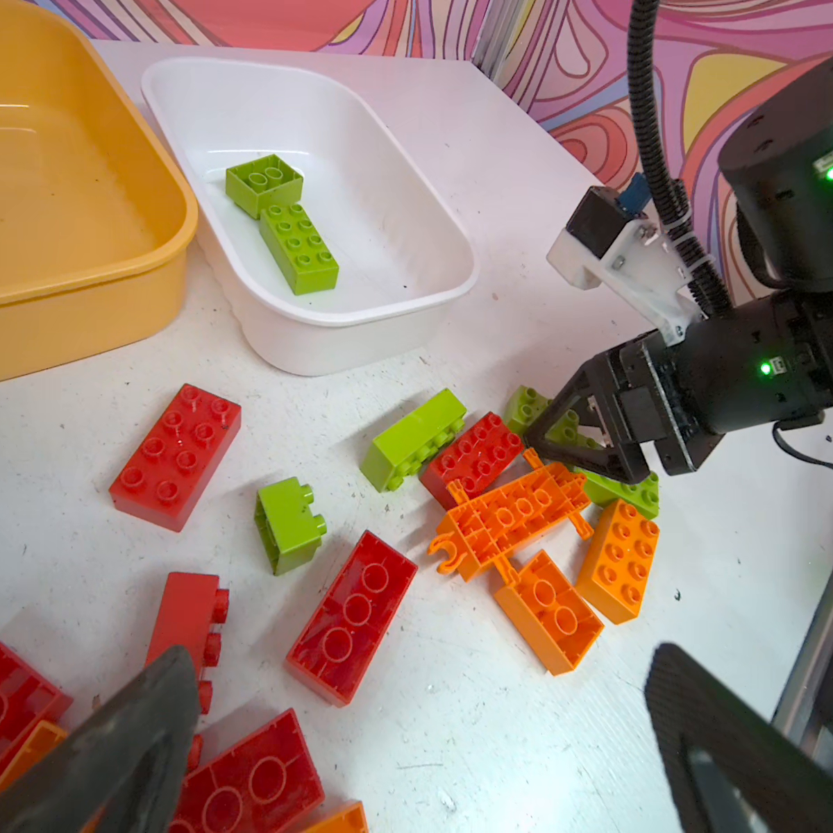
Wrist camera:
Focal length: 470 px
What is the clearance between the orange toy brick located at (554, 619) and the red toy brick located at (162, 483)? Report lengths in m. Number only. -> 0.154
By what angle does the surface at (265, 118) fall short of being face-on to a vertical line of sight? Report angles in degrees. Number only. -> 79
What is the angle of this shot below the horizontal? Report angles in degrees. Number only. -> 51
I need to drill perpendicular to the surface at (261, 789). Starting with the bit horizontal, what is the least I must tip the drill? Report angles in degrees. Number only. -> 87
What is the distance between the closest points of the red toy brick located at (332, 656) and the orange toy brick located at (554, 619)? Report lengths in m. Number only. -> 0.048
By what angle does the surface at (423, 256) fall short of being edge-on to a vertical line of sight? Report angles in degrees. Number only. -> 5
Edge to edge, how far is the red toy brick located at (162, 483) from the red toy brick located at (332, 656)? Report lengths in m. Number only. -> 0.070
